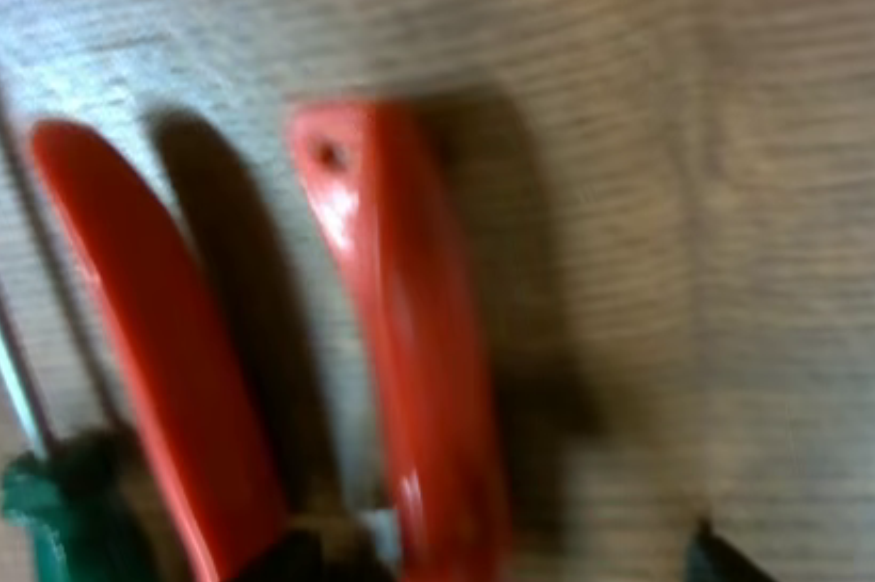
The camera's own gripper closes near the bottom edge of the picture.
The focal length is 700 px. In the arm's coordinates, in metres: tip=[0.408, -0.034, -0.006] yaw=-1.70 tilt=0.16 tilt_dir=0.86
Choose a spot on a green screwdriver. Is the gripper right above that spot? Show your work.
Green screwdriver: pixel (60, 538)
Going straight down, the gripper lands at: (504, 564)
Offset right in the image ≈ -0.064 m
Offset up in the image ≈ 0.000 m
Image right, in the arm's axes = (cos(yaw), sin(yaw)) = (cos(-1.70), sin(-1.70)) = (-0.129, -0.992)
Image up, in the arm's axes = (-sin(yaw), cos(yaw)) = (0.992, -0.129)
Move = offset right × image right + offset up × image up = -0.064 × (-0.129, -0.992) + 0.000 × (0.992, -0.129) = (0.008, 0.063) m
Goal = tip + move = (0.408, -0.034) + (0.008, 0.063) = (0.416, 0.029) m
Distance to move = √(0.008² + 0.063²) = 0.064 m
Lined up (within 0.02 m)? 0.064 ≥ 0.02, so no
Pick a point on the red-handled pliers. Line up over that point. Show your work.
Red-handled pliers: pixel (417, 335)
Going straight down, the gripper lands at: (504, 564)
Offset right in the image ≈ -0.010 m
Offset up in the image ≈ 0.034 m
Image right, in the arm's axes = (cos(yaw), sin(yaw)) = (cos(-1.70), sin(-1.70)) = (-0.129, -0.992)
Image up, in the arm's axes = (-sin(yaw), cos(yaw)) = (0.992, -0.129)
Move = offset right × image right + offset up × image up = -0.010 × (-0.129, -0.992) + 0.034 × (0.992, -0.129) = (0.035, 0.006) m
Goal = tip + move = (0.408, -0.034) + (0.035, 0.006) = (0.443, -0.028) m
Distance to move = √(0.035² + 0.006²) = 0.036 m
Lined up already (within 0.02 m)? 0.036 ≥ 0.02, so no
